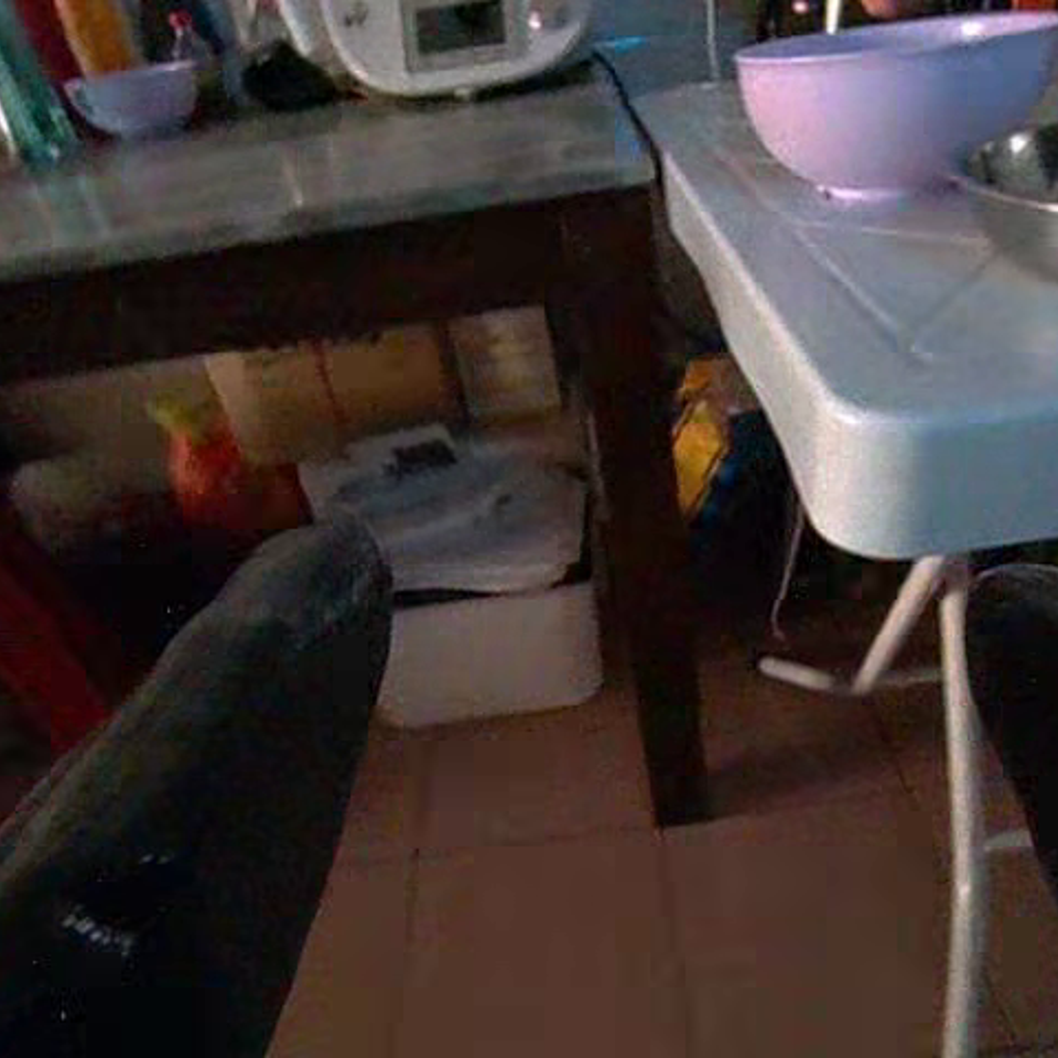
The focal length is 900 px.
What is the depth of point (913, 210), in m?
0.372
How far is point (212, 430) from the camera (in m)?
1.267
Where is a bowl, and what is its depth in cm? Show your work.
Pixel: (871, 111)
Endpoints: (757, 128), (1042, 88)
Size in pixels = √((1042 - 757)² + (128 - 88)²) = 288 px
True size ≈ 12.1 cm
Distance from the camera = focal length × true size / size in pixels = 900 × 12.1 / 288 = 37.8 cm
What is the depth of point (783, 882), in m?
0.925
